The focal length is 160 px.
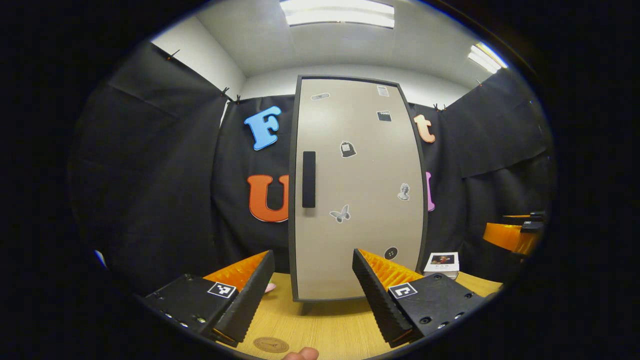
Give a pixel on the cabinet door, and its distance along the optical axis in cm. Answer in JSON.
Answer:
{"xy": [357, 187], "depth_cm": 41.6}

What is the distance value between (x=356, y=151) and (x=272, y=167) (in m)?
0.683

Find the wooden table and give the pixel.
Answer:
(330, 327)

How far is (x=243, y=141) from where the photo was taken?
1.030 m

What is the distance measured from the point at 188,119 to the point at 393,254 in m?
1.284

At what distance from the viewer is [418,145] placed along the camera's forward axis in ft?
1.425

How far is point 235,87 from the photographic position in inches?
63.59

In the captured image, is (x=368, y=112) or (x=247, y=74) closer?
(x=368, y=112)

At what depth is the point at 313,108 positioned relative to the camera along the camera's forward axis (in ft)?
1.499

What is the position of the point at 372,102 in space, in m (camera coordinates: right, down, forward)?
(0.188, -0.302, 0.464)

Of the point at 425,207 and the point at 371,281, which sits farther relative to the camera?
the point at 425,207

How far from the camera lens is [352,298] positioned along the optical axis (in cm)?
36.3

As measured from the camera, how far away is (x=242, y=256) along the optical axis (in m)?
0.877

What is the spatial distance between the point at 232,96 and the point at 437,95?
2347mm

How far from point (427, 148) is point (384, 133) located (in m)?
0.862

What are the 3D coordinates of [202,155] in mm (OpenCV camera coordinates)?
(-746, -184, 838)

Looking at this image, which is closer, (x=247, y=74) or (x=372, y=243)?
(x=372, y=243)

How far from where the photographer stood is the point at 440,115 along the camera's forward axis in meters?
1.035

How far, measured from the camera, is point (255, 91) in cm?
166.8
